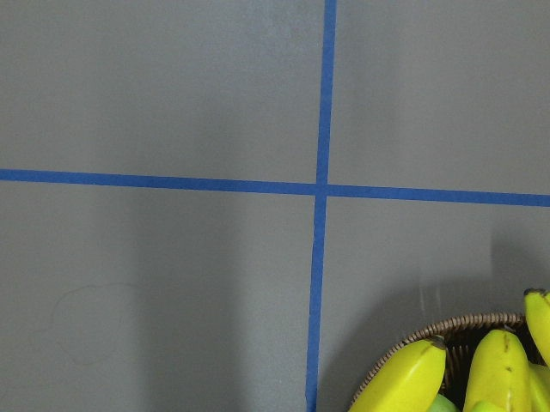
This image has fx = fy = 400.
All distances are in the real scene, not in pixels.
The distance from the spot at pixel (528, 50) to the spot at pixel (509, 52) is 1.6 cm.
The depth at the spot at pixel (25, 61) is 34.3 cm.
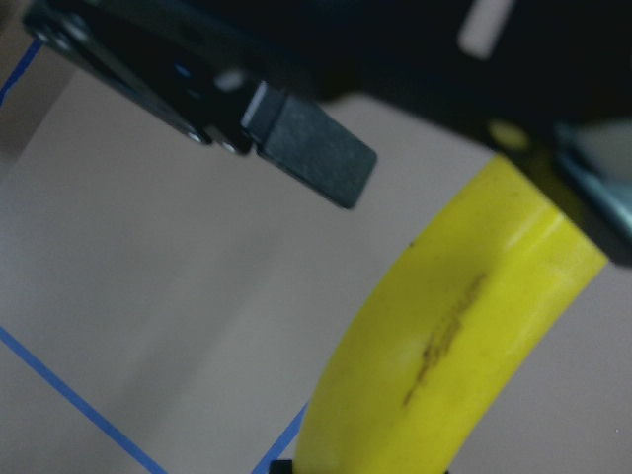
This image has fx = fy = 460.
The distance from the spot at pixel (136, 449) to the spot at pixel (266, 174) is 27.0 cm.
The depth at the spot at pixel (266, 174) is 39.0 cm.
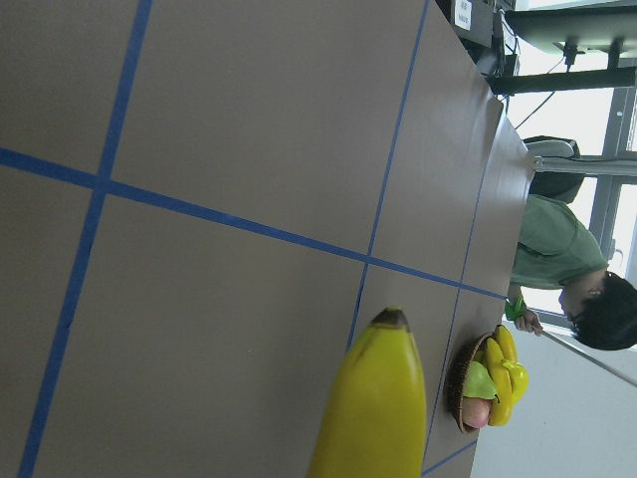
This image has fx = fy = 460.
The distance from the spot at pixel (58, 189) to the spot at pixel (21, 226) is 3.3 cm.
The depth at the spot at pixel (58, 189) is 30.6 cm.
